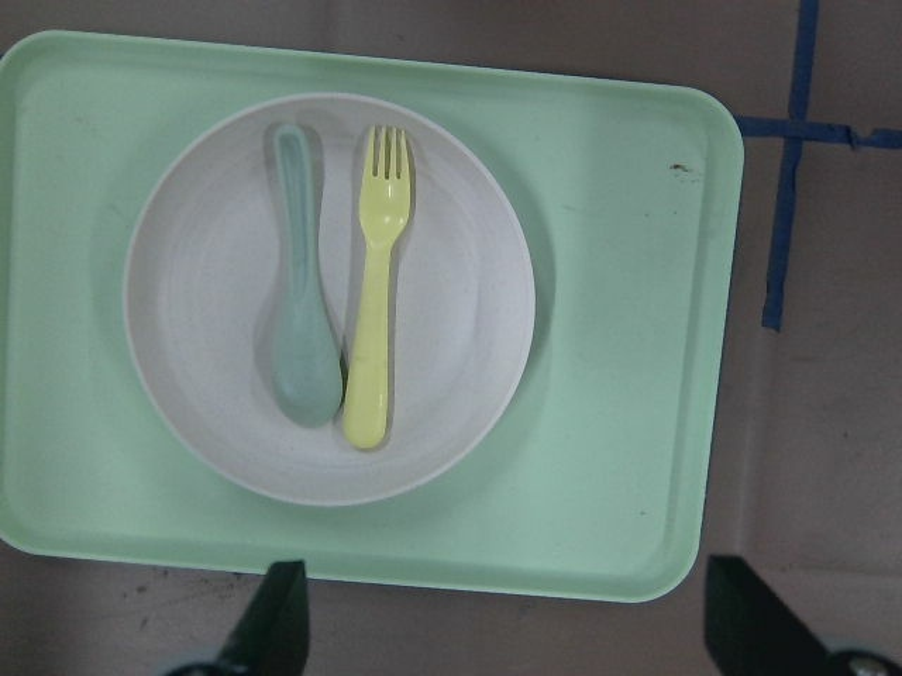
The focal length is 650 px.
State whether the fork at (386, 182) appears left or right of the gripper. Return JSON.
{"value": "left"}
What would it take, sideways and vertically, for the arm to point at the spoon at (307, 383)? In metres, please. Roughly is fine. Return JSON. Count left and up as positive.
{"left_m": 0.09, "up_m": 0.02}
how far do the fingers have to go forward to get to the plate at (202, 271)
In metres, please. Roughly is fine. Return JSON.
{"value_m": 0.18}
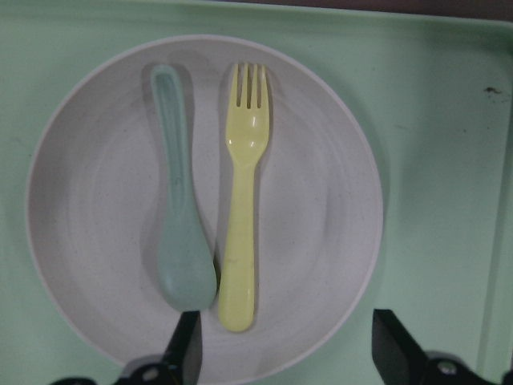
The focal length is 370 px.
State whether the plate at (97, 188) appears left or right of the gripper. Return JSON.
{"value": "left"}
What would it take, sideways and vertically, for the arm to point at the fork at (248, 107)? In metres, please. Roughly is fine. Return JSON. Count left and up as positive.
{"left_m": 0.02, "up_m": 0.10}
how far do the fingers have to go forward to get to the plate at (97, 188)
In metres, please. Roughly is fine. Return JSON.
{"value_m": 0.07}
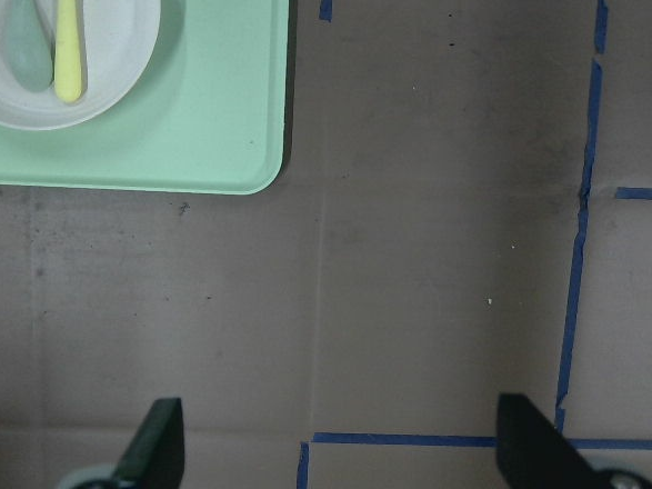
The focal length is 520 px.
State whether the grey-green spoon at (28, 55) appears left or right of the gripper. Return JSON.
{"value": "left"}
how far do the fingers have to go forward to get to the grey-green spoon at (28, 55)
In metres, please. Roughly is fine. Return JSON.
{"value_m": 0.28}
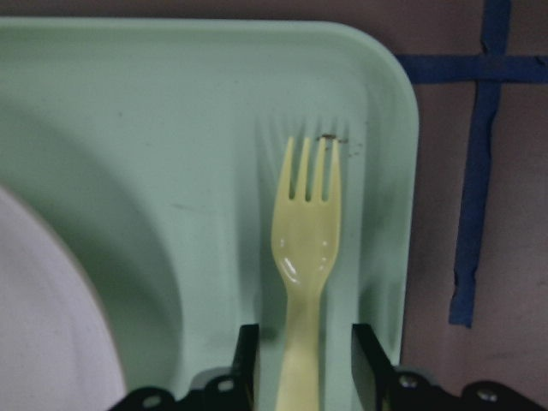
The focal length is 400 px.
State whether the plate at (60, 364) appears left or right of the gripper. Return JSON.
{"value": "left"}
